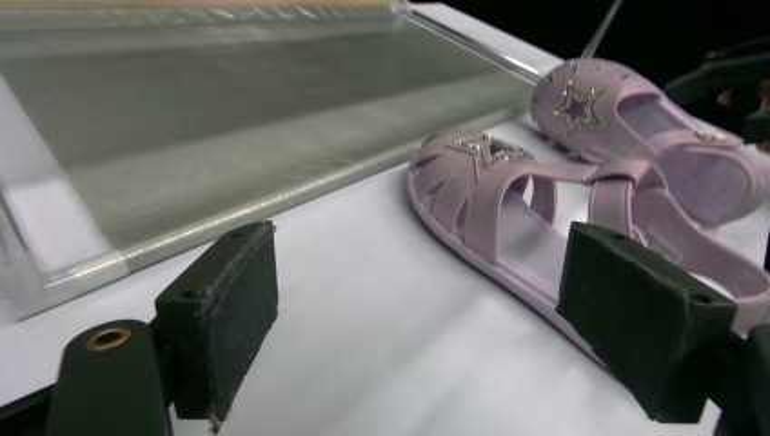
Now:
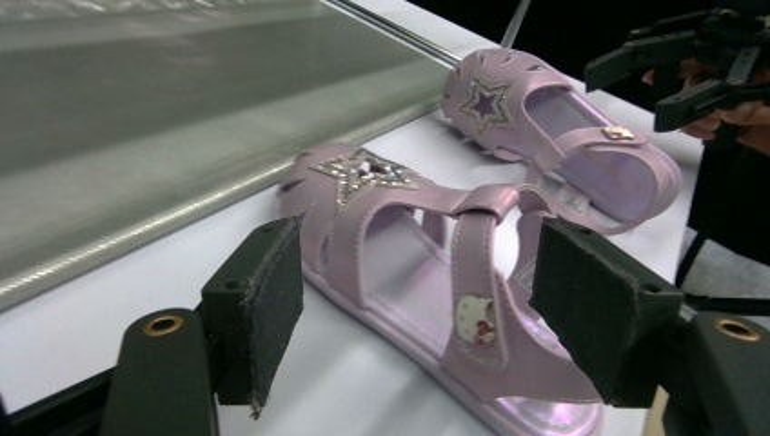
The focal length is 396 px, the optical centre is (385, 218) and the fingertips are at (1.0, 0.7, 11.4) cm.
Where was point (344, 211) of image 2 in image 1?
[482, 180]
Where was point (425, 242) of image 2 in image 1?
[535, 219]
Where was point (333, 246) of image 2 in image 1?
[471, 209]
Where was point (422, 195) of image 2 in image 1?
[553, 168]
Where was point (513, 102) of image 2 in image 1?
[605, 107]
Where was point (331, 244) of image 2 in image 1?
[469, 207]
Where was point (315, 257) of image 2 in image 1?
[451, 219]
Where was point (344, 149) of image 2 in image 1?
[469, 134]
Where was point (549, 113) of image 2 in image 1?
[636, 119]
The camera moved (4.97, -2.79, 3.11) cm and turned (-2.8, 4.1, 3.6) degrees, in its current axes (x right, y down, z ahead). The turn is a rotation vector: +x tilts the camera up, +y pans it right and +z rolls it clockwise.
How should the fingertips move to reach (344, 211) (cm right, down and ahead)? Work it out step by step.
Same point in image 1: (482, 180)
Lens distortion: small
With the camera's turn undone = (482, 180) rotated by (2.8, -4.1, -3.6) degrees = (450, 156)
Shift in x = 450 - 344 = 106 px
Pixels from centre = 450 - 385 = 65 px
Depth = (focal length · move right - pixels from centre · move ahead) / shift = (396 · 4.97 - 65 · 3.11) / 106 = (1968.12 - 202.15) / 106 = 1765.97 / 106 = 16.7 cm
Right of the camera = (x - centre x) · depth / focal length = (344 - 385) · 16.7 / 396 = -1.7 cm
Down from the camera = (y - centre y) · depth / focal length = (211 - 218) · 16.7 / 396 = -0.3 cm
Offset = (right, down, depth) - fingertips = (-1.7, -0.3, 16.7) - (1.0, 0.7, 11.4) = (-2.7, -1.0, 5.3) cm
Between the fingers? no
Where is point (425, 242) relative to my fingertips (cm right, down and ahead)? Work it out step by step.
Same point in image 1: (535, 219)
Lens distortion: small
With the camera's turn undone = (535, 219) rotated by (2.8, -4.1, -3.6) degrees = (503, 192)
Shift in x = 503 - 425 = 78 px
Pixels from centre = 503 - 385 = 118 px
Depth = (focal length · move right - pixels from centre · move ahead) / shift = (396 · 4.97 - 118 · 3.11) / 78 = (1968.12 - 366.98) / 78 = 1601.14 / 78 = 20.5 cm
Right of the camera = (x - centre x) · depth / focal length = (425 - 385) · 20.5 / 396 = 2.1 cm
Down from the camera = (y - centre y) · depth / focal length = (242 - 218) · 20.5 / 396 = 1.2 cm
Offset = (right, down, depth) - fingertips = (2.1, 1.2, 20.5) - (1.0, 0.7, 11.4) = (1.1, 0.5, 9.1) cm
Between the fingers? no
